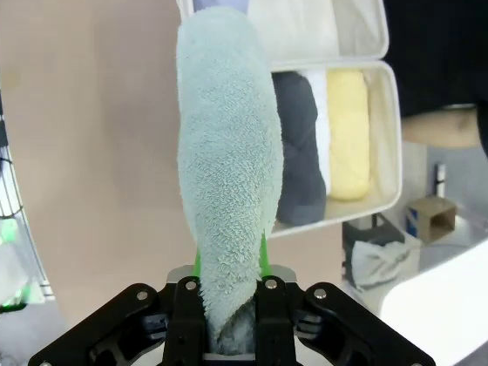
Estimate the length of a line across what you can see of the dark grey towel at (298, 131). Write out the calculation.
Actual size ≈ 20.3 cm
Endpoints: (297, 74), (302, 224)
Size in pixels = √((302 − 297)² + (224 − 74)²) = 150 px
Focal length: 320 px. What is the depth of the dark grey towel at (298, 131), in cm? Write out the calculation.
Distance = focal length × actual size ÷ size in pixels = 320 × 20.3 ÷ 150 = 43.3 cm
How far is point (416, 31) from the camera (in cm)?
45.1
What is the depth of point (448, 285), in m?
0.717
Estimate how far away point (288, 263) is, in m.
0.592
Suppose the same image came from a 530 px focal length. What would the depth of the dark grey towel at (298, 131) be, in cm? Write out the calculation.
Distance = focal length × actual size ÷ size in pixels = 530 × 20.3 ÷ 150 = 71.7 cm
